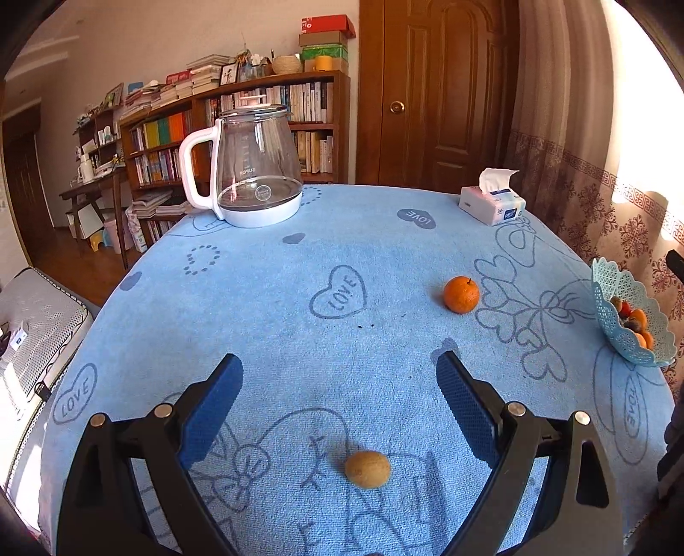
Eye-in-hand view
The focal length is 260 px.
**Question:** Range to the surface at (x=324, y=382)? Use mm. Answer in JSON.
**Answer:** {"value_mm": 196}

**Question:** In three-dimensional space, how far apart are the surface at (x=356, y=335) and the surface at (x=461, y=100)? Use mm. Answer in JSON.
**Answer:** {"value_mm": 1383}

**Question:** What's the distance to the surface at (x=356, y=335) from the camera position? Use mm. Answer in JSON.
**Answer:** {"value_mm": 236}

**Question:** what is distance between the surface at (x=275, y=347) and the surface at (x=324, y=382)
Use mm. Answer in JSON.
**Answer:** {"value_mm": 54}

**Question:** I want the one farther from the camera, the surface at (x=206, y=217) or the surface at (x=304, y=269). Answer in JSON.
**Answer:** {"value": "surface at (x=206, y=217)"}

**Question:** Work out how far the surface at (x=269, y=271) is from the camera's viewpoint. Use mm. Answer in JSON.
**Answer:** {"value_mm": 301}

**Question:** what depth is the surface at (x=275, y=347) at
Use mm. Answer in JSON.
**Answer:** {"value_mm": 220}

